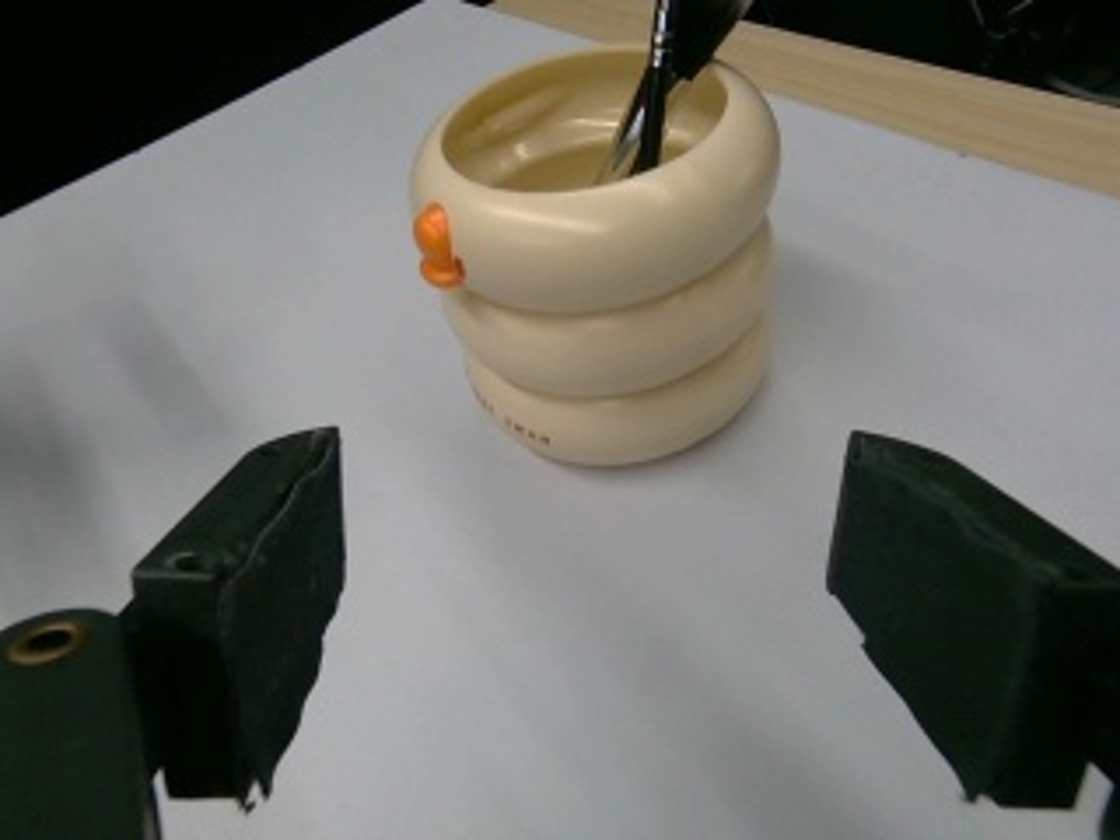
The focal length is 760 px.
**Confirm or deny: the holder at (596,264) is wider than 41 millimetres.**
yes

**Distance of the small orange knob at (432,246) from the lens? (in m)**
about 0.197 metres

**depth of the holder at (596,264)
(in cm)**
about 18.5 centimetres

